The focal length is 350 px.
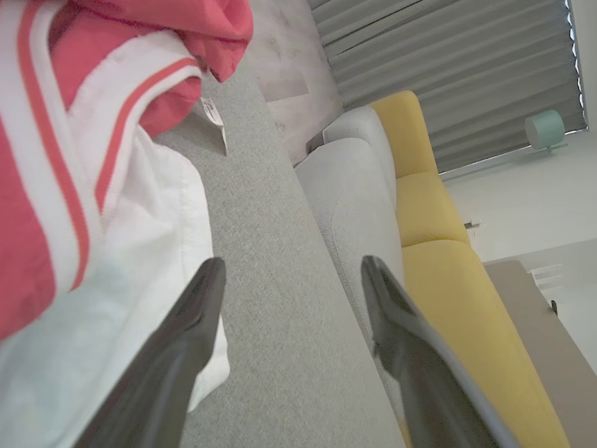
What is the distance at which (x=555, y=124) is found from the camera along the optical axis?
2741 mm

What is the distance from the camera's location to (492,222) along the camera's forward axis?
2.232m

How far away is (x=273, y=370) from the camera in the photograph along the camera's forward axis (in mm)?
224

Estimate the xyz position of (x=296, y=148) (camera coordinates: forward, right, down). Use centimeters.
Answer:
(170.1, -1.0, -36.5)

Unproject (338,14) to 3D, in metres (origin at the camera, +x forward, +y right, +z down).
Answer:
(3.198, 0.365, -1.895)

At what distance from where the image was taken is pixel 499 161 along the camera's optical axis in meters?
3.220

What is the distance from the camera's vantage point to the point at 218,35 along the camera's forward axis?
16.9 centimetres

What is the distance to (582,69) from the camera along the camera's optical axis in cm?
296.5

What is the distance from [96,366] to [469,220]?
8.511ft

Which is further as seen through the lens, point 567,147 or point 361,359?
point 567,147

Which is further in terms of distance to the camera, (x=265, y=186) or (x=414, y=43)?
(x=414, y=43)

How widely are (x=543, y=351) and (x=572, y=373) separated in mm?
127

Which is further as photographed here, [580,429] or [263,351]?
[580,429]

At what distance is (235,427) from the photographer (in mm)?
178

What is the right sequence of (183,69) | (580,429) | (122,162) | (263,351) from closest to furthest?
(122,162) → (183,69) → (263,351) → (580,429)

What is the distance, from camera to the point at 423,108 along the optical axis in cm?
336.7

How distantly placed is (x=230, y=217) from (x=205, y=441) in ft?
0.427

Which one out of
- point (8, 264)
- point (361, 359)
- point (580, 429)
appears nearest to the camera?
point (8, 264)

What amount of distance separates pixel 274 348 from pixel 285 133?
147.2cm

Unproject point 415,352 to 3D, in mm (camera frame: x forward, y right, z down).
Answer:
(73, 25, 28)

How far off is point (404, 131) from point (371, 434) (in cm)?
262.3

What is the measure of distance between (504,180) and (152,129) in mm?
3171

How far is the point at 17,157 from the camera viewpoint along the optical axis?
0.251 ft
